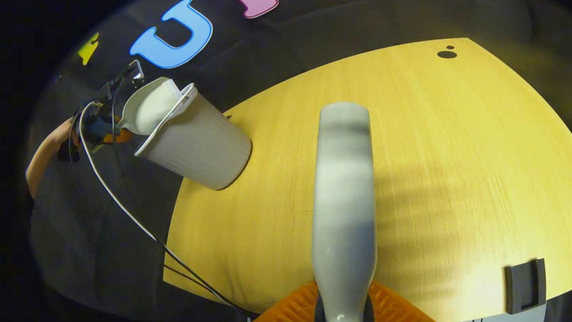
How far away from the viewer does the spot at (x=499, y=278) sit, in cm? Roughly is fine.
That's 11 cm.

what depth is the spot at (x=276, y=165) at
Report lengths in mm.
About 448 mm from the camera.

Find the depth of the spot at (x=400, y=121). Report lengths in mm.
330 mm.

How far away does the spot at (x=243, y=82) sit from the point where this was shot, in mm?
It's about 716 mm away.

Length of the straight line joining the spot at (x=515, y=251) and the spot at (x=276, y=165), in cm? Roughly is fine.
Just about 44 cm.

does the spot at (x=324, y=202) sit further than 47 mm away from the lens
yes

